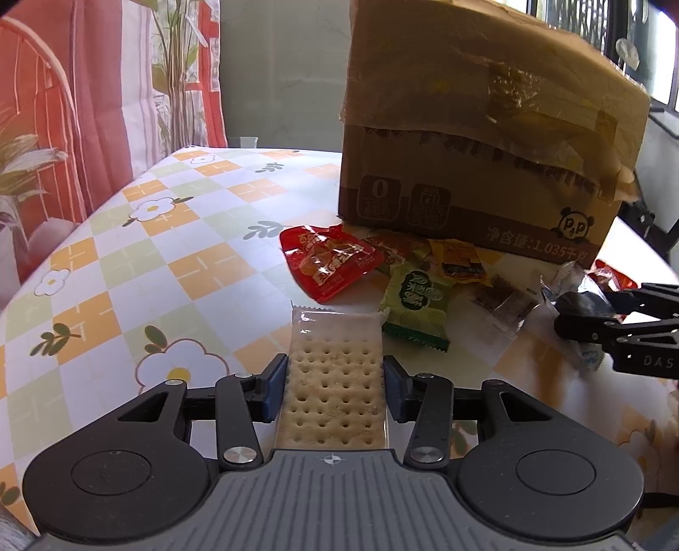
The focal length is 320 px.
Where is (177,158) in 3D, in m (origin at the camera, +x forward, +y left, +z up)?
(0.453, 0.259, 0.218)

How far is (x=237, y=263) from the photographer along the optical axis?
24.4 centimetres

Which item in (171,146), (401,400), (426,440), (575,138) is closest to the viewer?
(426,440)

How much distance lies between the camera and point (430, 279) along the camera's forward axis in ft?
0.719

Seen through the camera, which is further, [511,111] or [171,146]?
[171,146]

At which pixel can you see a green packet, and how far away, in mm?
[416,301], 196 mm

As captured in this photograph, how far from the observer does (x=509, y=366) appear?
180 millimetres

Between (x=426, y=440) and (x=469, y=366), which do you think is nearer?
(x=426, y=440)

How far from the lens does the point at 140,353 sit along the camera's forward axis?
170 mm

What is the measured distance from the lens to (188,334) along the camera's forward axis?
0.610ft

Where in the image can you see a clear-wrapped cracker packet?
(335, 390)

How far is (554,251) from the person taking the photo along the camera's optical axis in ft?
0.891

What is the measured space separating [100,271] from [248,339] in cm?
16.4

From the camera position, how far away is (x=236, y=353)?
17.9 cm

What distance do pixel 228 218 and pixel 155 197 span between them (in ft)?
0.420

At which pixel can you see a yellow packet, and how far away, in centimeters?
[458,259], 24.7 centimeters

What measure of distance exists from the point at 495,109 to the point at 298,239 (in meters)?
0.194

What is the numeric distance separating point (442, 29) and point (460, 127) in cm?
8.3

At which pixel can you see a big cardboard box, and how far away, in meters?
[480,140], 0.215 meters

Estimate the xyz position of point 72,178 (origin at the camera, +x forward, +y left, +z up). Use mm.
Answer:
(289, 336, 143)

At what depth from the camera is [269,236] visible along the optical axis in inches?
10.91

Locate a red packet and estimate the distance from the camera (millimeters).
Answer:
[331, 263], 229 millimeters

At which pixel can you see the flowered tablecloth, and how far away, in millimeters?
[170, 254], 247 millimeters
